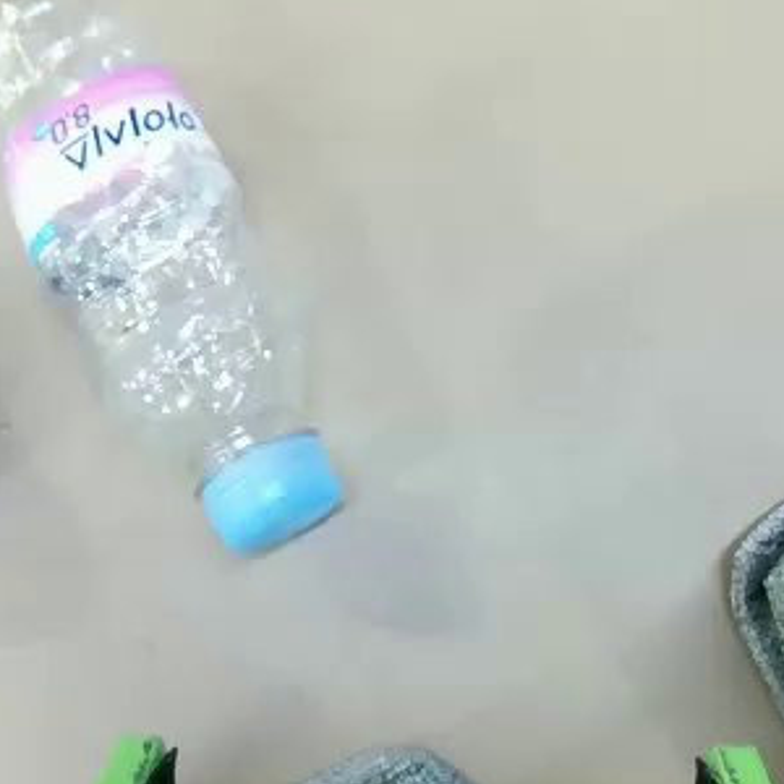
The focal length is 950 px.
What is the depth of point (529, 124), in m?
0.25
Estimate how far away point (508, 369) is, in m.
0.24
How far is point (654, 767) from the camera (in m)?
0.23
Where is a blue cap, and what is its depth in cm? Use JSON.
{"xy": [280, 490], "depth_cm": 22.1}
